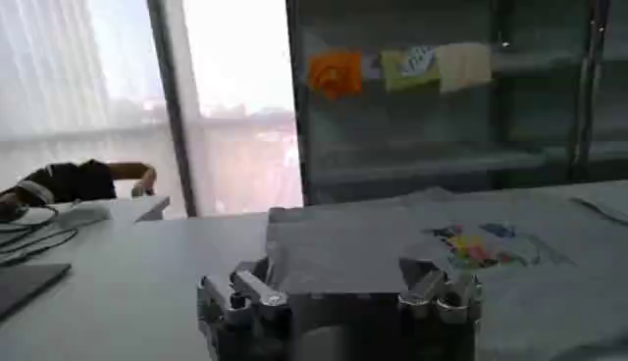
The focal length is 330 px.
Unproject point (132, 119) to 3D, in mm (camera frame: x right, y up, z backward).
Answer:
(-1017, 365, -1797)

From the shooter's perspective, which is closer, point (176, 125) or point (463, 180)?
point (463, 180)

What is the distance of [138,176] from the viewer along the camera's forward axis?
166.3 centimetres

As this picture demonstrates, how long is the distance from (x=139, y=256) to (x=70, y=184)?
132.9 cm

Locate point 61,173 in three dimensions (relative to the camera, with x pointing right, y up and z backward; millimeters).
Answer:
(-1200, 54, -1517)

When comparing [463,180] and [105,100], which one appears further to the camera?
[105,100]

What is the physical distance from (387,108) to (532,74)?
0.63 metres

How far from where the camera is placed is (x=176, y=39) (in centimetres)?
166.1

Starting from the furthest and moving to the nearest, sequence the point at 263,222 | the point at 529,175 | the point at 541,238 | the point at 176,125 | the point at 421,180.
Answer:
1. the point at 176,125
2. the point at 421,180
3. the point at 529,175
4. the point at 263,222
5. the point at 541,238

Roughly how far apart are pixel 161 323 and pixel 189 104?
1.59 meters

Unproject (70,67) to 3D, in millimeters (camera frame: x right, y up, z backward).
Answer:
(-1317, 632, -1727)

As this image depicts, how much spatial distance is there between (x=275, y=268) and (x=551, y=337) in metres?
0.31

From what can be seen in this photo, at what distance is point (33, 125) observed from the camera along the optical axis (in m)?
1.81

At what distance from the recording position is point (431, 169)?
3.966 ft

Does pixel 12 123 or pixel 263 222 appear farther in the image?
pixel 12 123

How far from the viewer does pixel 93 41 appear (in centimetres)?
169.2

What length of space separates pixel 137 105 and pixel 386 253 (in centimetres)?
178.1

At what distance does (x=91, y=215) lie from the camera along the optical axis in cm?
71.1

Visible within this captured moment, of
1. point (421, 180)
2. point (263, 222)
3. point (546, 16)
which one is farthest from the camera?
point (421, 180)

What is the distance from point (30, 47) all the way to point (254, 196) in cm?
140.6

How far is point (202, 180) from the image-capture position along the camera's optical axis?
184.9cm

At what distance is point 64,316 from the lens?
386 mm

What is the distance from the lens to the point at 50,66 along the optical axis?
1726 millimetres
